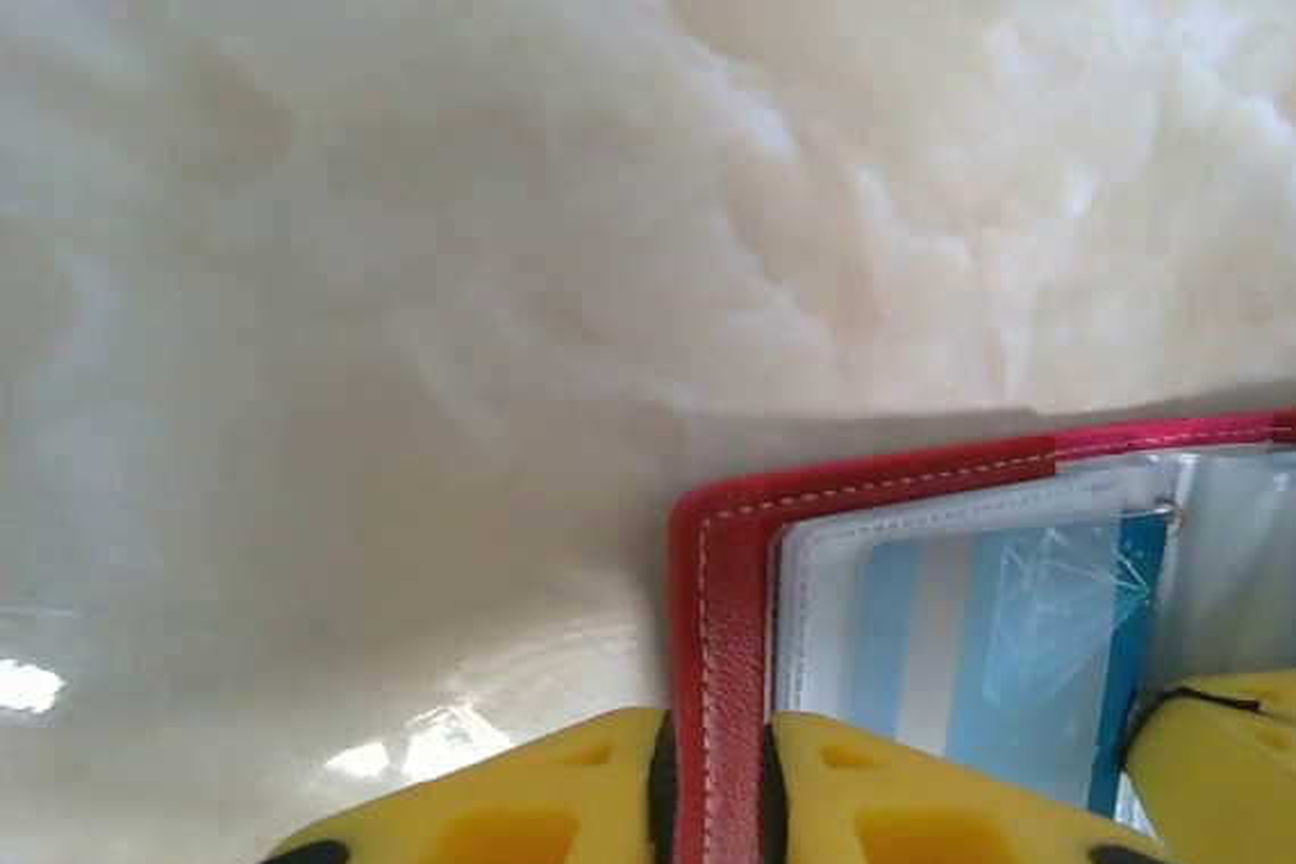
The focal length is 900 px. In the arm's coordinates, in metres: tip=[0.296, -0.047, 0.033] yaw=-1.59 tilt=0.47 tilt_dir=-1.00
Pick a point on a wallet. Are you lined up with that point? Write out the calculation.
Wallet: at (724, 626)
Where the gripper would land: (652, 663)
Offset right in the image ≈ 0.009 m
Offset up in the image ≈ 0.005 m
Image right, in the arm's axes = (cos(yaw), sin(yaw)) = (cos(-1.59), sin(-1.59)) = (-0.019, -1.000)
Image up, in the arm's axes = (-sin(yaw), cos(yaw)) = (1.000, -0.019)
Move = offset right × image right + offset up × image up = 0.009 × (-0.019, -1.000) + 0.005 × (1.000, -0.019) = (0.005, -0.009) m
New position = tip + move = (0.296, -0.047) + (0.005, -0.009) = (0.301, -0.056) m
Distance to move = √(0.005² + (-0.009)²) = 0.010 m
Lined up (within 0.02 m)? 0.010 < 0.02, so yes
